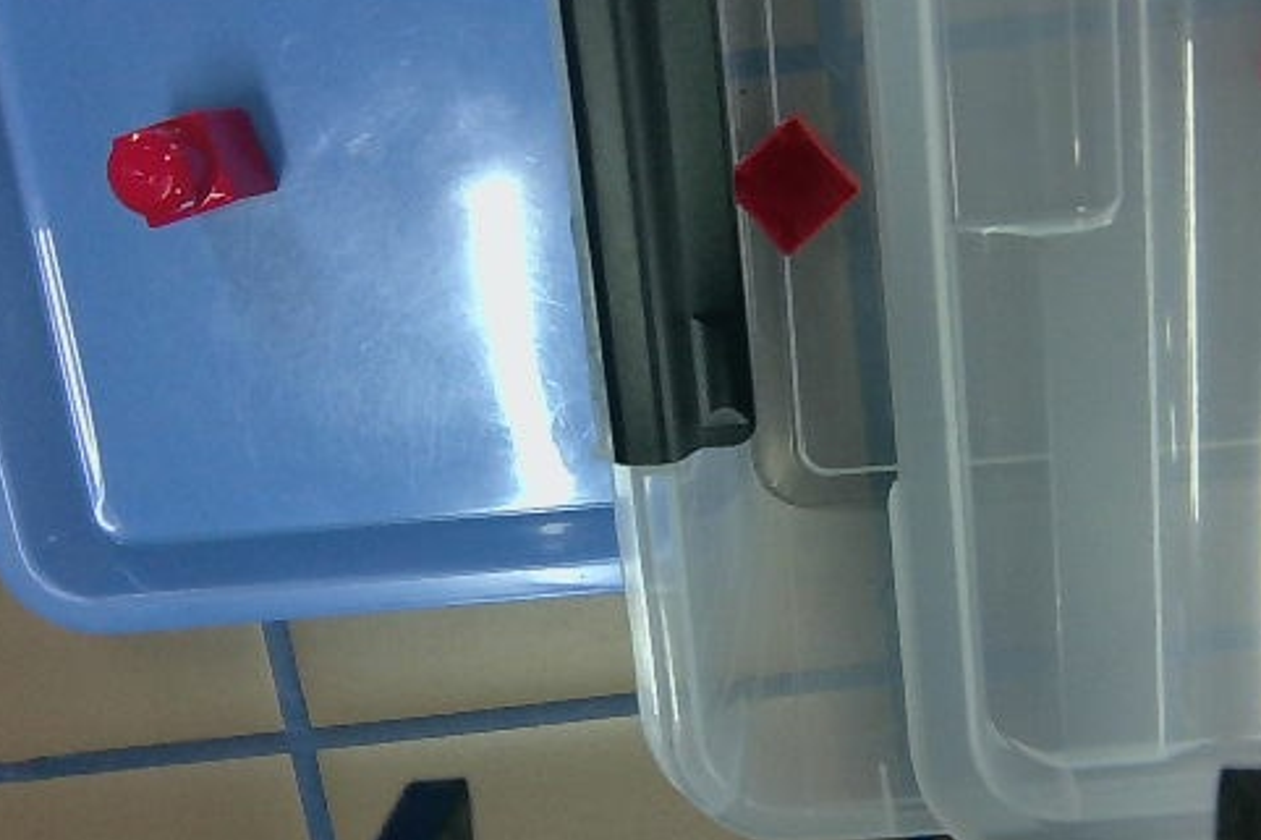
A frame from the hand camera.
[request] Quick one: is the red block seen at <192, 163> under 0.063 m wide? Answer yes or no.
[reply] yes
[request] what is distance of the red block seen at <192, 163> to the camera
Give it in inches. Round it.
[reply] 15 in
